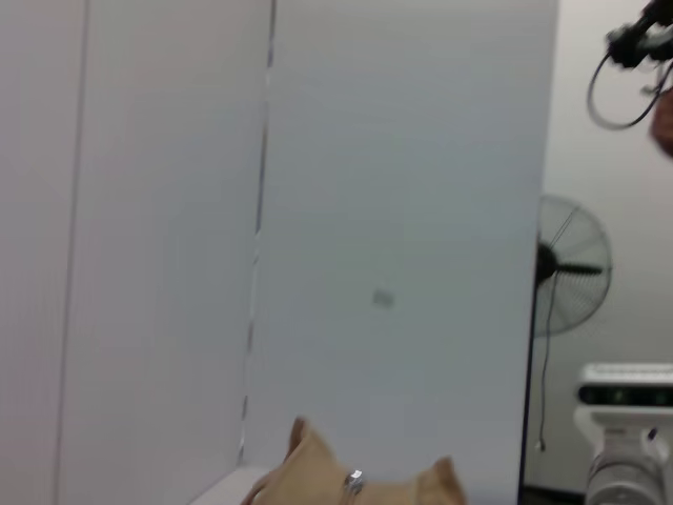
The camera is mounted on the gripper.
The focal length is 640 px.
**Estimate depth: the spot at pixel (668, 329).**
~217.2 cm

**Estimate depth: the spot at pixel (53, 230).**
~57.7 cm

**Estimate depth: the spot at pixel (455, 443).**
~88.1 cm

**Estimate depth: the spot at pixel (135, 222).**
~68.8 cm

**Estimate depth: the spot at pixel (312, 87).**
~92.9 cm

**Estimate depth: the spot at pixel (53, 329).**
~58.9 cm

